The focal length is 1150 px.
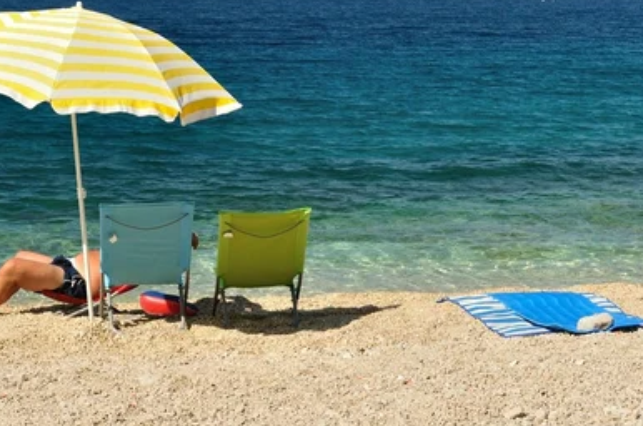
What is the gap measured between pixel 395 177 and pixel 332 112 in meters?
7.94

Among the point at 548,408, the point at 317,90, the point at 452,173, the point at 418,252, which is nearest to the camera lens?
the point at 548,408

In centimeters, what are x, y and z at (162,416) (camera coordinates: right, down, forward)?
(-74, 95, 532)

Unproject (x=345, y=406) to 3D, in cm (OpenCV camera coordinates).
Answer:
(12, 93, 548)

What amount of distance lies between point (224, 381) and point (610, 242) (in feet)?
24.2

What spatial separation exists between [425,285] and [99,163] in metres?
8.80

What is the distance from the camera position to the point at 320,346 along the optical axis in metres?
7.27

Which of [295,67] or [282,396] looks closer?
[282,396]

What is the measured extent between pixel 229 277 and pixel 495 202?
7.14m

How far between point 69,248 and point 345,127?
10.6 m

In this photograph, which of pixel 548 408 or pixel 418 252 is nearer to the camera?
pixel 548 408

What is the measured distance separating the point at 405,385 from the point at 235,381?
87 centimetres

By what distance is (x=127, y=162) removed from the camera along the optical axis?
1816 cm

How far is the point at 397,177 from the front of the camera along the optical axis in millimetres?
16419

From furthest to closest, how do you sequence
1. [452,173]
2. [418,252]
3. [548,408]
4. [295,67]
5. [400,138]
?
[295,67] > [400,138] > [452,173] > [418,252] > [548,408]

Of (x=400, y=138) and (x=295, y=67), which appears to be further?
(x=295, y=67)

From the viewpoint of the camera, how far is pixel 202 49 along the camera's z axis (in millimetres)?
45810

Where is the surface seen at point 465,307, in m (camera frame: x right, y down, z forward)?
(1.06, 0.69, 8.40)

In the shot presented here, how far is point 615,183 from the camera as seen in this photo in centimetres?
1593

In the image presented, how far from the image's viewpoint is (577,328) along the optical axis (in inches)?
295

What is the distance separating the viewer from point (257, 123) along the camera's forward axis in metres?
22.5

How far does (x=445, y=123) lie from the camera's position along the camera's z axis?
22350 mm

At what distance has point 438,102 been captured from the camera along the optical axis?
2613cm
